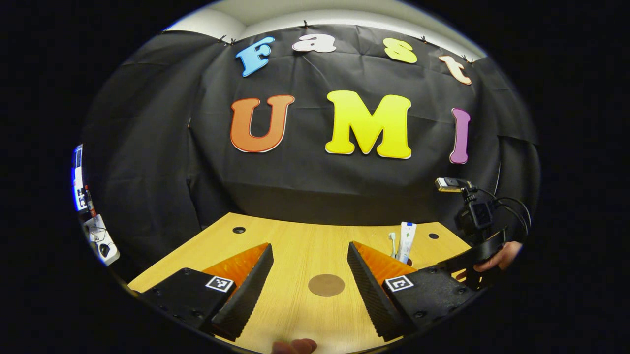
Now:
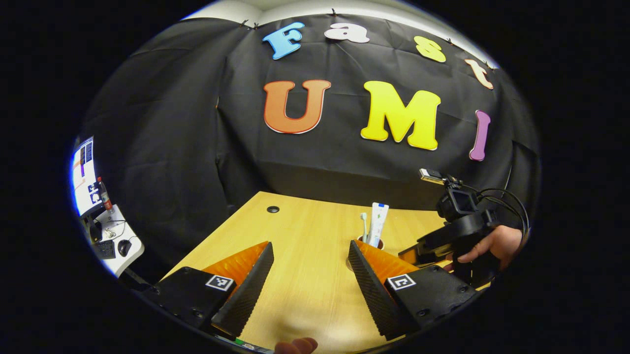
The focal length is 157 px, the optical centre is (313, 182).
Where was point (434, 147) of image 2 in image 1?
[408, 155]
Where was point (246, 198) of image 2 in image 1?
[215, 219]
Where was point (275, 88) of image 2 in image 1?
[242, 106]
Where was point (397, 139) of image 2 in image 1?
[365, 151]
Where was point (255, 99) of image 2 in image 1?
[223, 118]
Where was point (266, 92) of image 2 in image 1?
[233, 111]
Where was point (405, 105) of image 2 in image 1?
[372, 113]
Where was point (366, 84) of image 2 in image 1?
[329, 95]
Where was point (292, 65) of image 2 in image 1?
[259, 81]
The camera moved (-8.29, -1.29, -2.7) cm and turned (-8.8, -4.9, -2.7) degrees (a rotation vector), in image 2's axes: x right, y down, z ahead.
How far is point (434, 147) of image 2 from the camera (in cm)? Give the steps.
Match in image 1: (408, 155)
Lens distortion: too large to triangulate
Depth ≈ 50.7 cm
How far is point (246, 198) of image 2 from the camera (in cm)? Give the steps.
Match in image 1: (215, 219)
Lens distortion: too large to triangulate
Depth ≈ 73.9 cm
